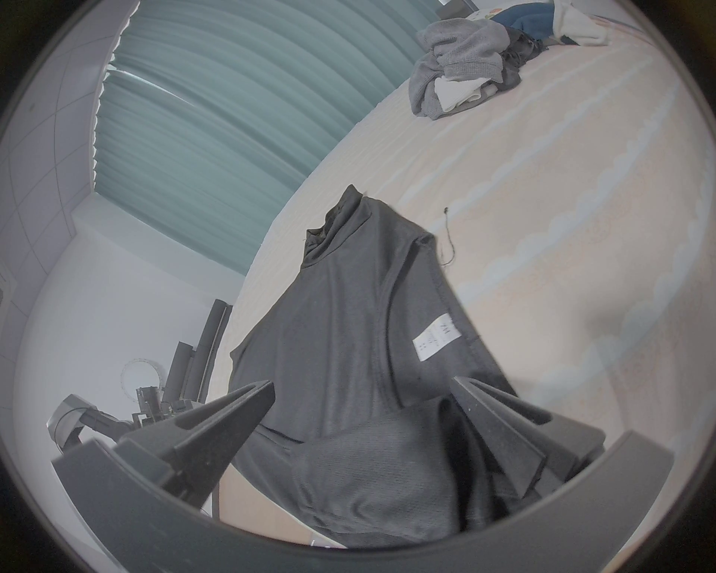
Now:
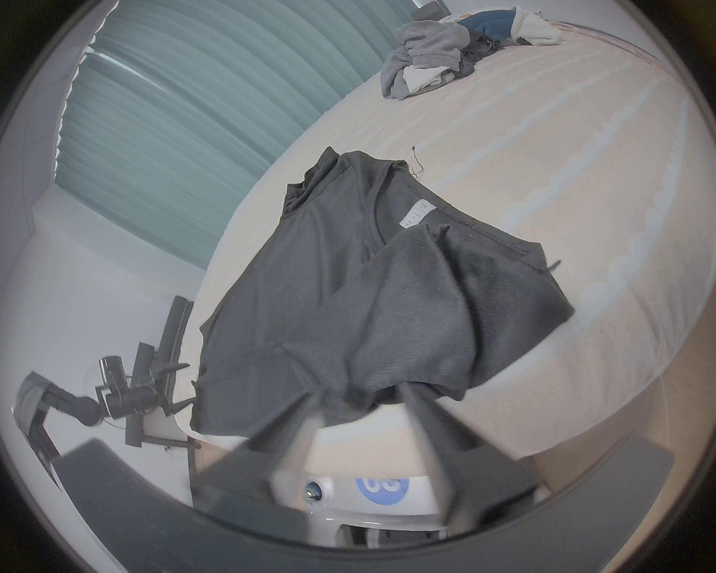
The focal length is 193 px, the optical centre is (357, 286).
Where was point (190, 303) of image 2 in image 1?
[229, 308]
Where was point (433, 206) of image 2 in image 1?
[457, 332]
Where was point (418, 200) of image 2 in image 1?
[440, 315]
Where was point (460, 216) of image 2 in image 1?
[487, 362]
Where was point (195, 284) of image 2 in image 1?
[234, 291]
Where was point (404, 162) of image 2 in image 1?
[431, 237]
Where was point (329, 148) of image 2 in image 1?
[351, 186]
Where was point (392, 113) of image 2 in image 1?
[424, 139]
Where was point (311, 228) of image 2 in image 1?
[327, 296]
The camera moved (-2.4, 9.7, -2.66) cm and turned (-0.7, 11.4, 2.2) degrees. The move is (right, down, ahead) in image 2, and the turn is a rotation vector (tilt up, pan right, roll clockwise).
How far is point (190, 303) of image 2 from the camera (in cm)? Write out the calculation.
In image 1: (229, 308)
Lens distortion: too large to triangulate
Estimated depth ≈ 182.0 cm
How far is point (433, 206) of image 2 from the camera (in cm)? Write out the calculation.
In image 1: (457, 332)
Lens distortion: too large to triangulate
Estimated depth ≈ 15.5 cm
